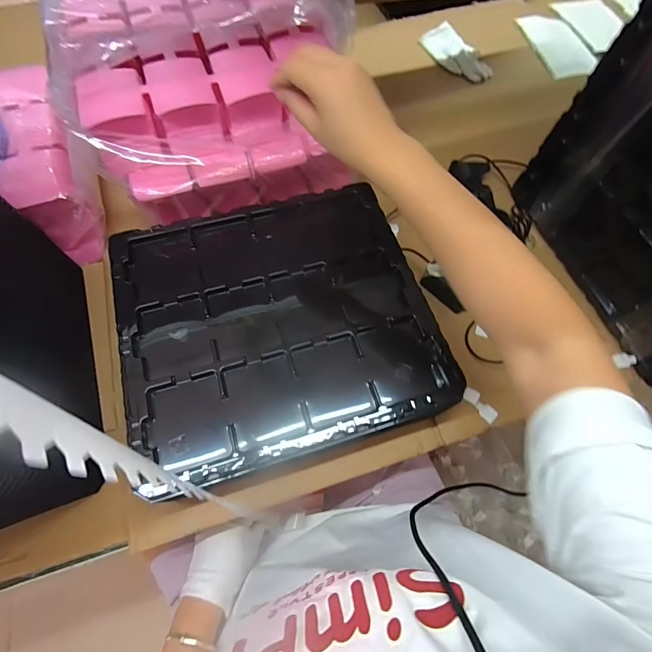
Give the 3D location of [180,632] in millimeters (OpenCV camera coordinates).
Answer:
(-159, 334, 393)

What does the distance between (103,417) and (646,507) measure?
1.781 ft

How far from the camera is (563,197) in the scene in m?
0.539

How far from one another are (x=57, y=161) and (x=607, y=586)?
0.689 meters

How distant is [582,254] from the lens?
1.783 ft

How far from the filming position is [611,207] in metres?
0.483

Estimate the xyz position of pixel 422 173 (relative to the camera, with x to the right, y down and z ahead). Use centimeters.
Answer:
(8.3, -13.2, 31.3)

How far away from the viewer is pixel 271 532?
0.531 m

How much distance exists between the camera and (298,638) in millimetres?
258

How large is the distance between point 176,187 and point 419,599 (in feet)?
1.658

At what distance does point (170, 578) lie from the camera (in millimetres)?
512

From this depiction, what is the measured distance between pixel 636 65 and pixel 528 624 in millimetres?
547

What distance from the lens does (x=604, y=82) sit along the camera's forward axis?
43.8cm

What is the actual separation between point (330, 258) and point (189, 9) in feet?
1.269

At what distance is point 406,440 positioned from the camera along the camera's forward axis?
1.551ft

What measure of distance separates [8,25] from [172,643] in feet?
4.037

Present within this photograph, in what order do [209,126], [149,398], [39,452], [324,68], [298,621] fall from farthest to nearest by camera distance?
[209,126] → [149,398] → [324,68] → [298,621] → [39,452]

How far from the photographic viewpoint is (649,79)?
396mm

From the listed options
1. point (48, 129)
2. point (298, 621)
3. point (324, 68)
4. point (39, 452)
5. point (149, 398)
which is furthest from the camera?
point (48, 129)

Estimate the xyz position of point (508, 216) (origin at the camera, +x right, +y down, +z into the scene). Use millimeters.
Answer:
(297, -178, 592)

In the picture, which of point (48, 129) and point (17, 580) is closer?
point (17, 580)

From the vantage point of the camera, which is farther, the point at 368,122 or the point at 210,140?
the point at 210,140

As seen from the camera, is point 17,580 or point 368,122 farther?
point 17,580
